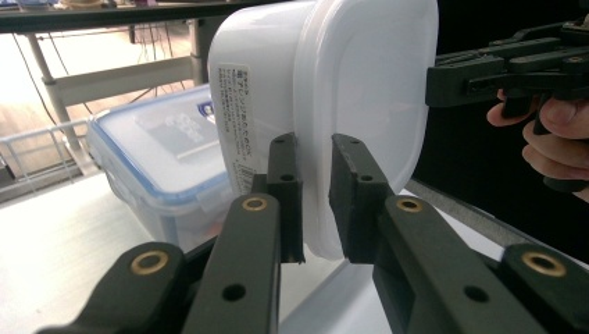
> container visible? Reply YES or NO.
YES
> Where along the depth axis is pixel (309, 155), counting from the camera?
Looks like 12.7 cm.
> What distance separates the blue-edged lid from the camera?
Somewhere near 18.8 cm.
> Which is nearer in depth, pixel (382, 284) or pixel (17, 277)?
Pixel (382, 284) is closer to the camera.
